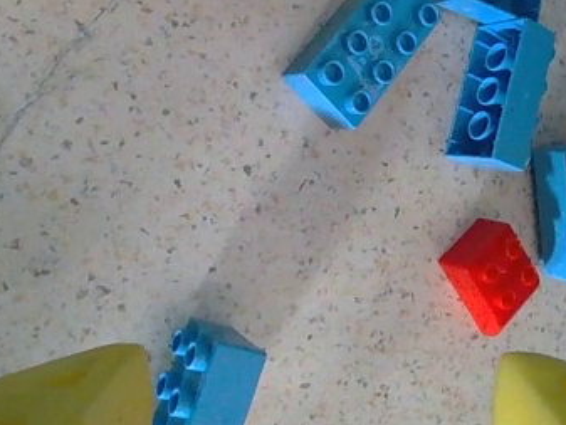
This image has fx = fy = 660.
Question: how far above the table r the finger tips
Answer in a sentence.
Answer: The drop is 15.5 cm.

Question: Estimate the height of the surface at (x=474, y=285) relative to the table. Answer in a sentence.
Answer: Its height is 1.6 cm.

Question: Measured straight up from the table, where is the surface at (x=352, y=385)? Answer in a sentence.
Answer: Its height is 0.0 cm.

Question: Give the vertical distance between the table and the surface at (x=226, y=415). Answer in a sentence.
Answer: Its height is 3.2 cm.

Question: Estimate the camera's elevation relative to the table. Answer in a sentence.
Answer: The camera is at 23.5 cm.

